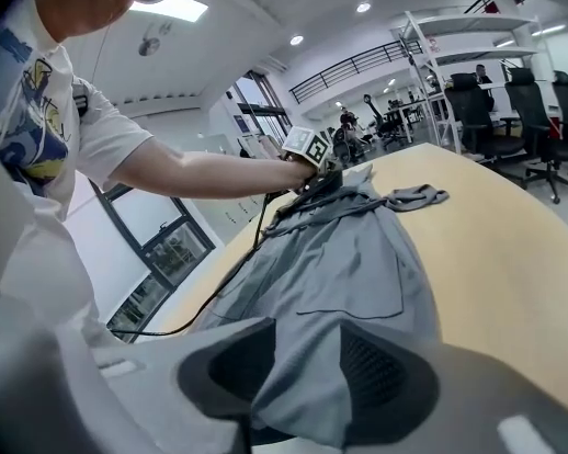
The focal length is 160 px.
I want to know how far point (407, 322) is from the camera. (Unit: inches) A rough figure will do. 5
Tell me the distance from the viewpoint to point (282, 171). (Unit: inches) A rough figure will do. 14
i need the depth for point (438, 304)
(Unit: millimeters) 125
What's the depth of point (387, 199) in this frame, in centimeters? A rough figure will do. 32
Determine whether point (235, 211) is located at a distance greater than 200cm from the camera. yes
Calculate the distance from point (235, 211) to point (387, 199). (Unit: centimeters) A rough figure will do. 224
